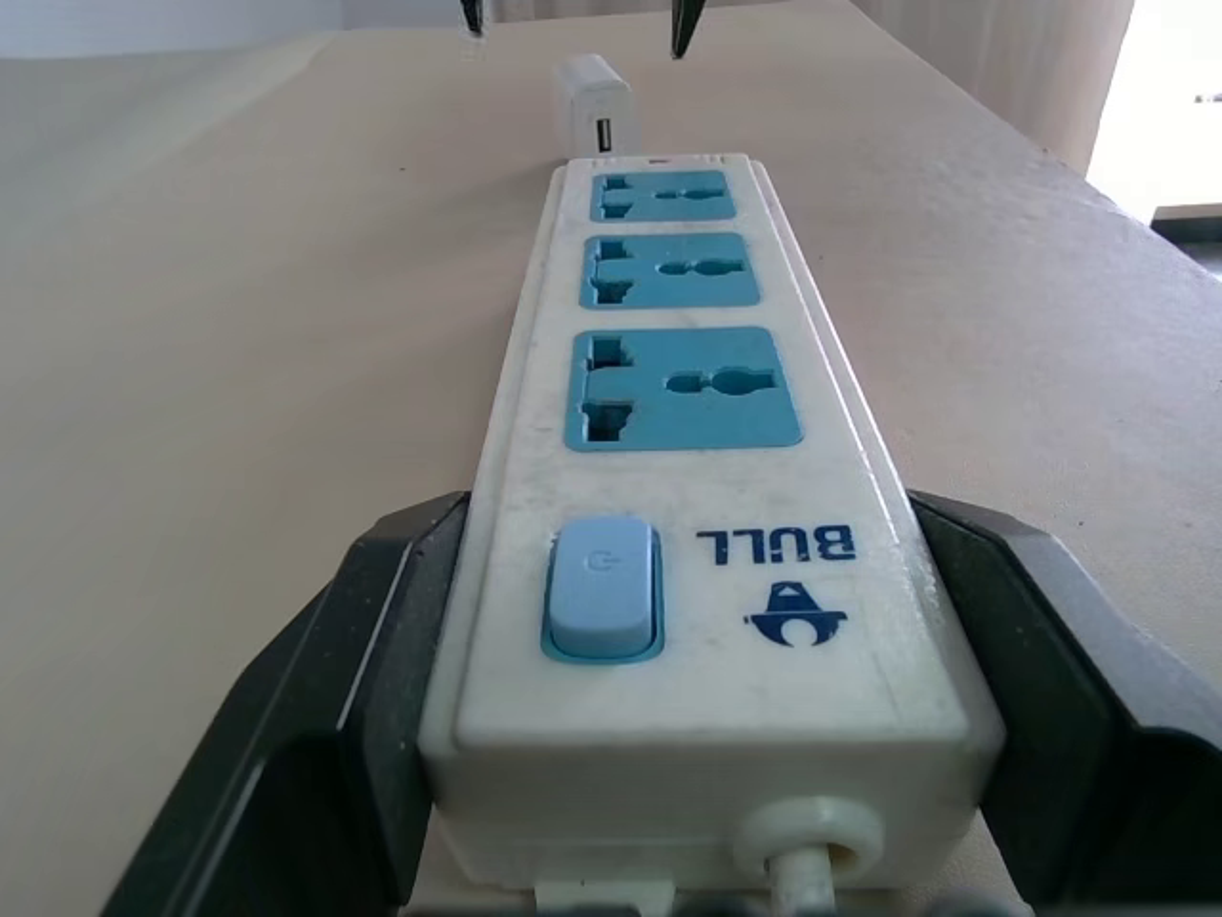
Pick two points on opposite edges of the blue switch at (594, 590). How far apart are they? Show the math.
Physical size ≈ 1.2 cm
Edge pixels: (548, 590), (659, 590)
Size in pixels = 659 − 548 = 111 px
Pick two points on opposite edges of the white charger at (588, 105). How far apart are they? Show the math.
Physical size ≈ 2.8 cm
Edge pixels: (556, 109), (632, 101)
Size in pixels = √((632 − 556)² + (109 − 101)²) = 76 px
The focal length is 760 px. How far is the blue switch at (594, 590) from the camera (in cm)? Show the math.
Depth = focal length × physical size / size in pixels = 760 × 1.2 / 111 = 8.2 cm
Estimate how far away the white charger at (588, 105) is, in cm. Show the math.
Depth = focal length × physical size / size in pixels = 760 × 2.8 / 76 = 28.0 cm
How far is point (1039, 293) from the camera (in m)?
0.19
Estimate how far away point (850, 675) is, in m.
0.07
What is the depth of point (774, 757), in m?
0.07
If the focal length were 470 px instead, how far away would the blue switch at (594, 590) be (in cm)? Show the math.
Depth = focal length × physical size / size in pixels = 470 × 1.2 / 111 = 5.1 cm
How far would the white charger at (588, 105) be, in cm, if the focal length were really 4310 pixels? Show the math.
Depth = focal length × physical size / size in pixels = 4310 × 2.8 / 76 = 158.8 cm
